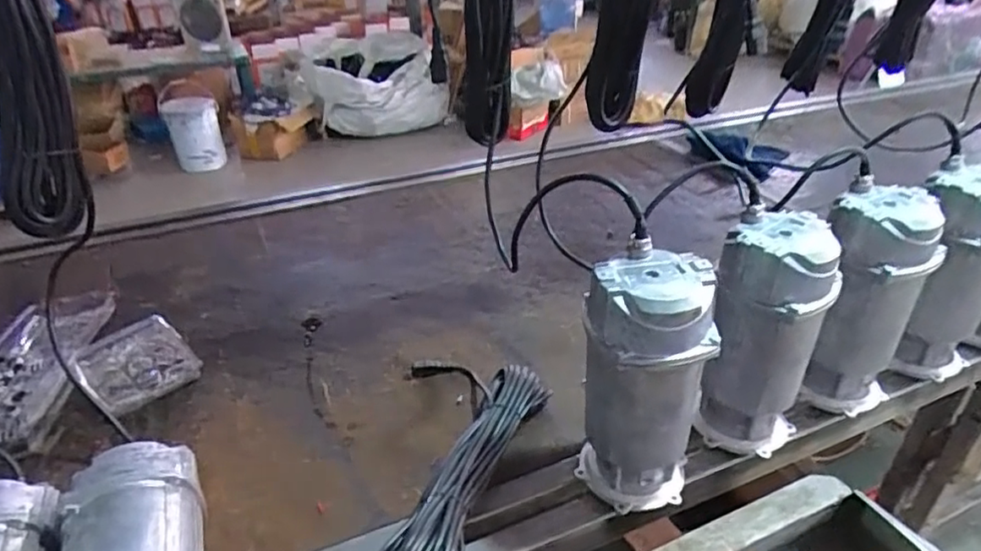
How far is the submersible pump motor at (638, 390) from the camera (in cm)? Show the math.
Edge pixels: (649, 236), (635, 512)
Actual size ≈ 31.6 cm
Apparent size = √((649 - 635)² + (512 - 236)²) = 276 px
Focal length ≈ 620 px
Distance = focal length · actual size / apparent size = 620 · 31.6 / 276 = 71.0 cm
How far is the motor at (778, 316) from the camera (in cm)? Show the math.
Edge pixels: (789, 211), (753, 453)
Actual size ≈ 30.6 cm
Apparent size = √((789 - 753)² + (453 - 211)²) = 245 px
Distance = focal length · actual size / apparent size = 620 · 30.6 / 245 = 77.4 cm
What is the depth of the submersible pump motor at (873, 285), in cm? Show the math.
Edge pixels: (888, 186), (851, 417)
Actual size ≈ 31.3 cm
Apparent size = √((888 - 851)² + (417 - 186)²) = 234 px
Distance = focal length · actual size / apparent size = 620 · 31.3 / 234 = 82.9 cm
